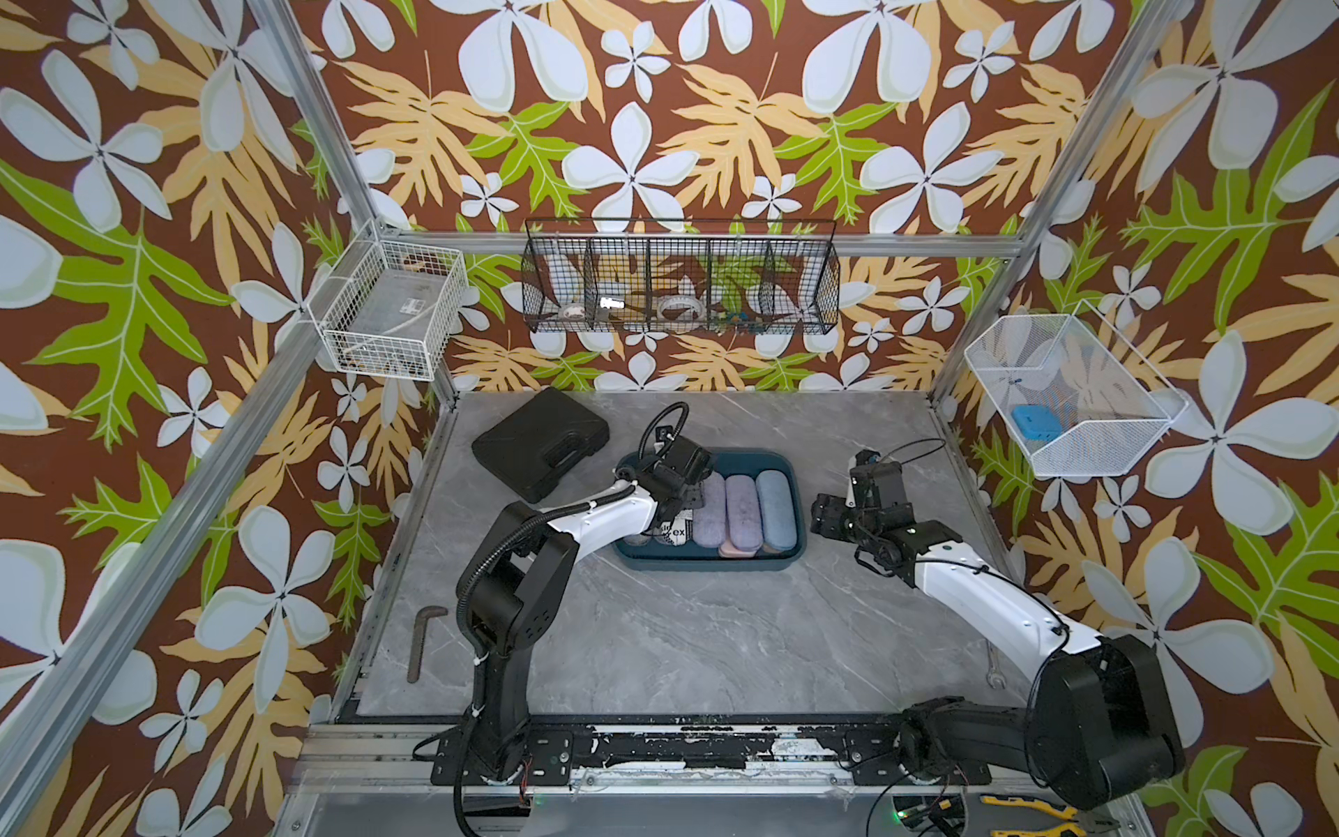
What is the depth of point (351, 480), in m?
0.888
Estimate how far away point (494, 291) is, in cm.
104.9
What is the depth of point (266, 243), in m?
0.692
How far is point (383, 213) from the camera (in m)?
0.924
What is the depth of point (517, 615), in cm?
50.5
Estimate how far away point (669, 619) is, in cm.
89.3
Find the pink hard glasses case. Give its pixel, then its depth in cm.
(728, 549), 93.5 cm
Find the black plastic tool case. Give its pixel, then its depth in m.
(540, 439), 1.070 m
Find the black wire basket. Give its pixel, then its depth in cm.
(591, 275), 97.8 cm
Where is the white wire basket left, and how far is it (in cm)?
(388, 308), 86.4 cm
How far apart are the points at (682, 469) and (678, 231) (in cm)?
47.7
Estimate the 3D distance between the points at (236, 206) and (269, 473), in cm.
34.4
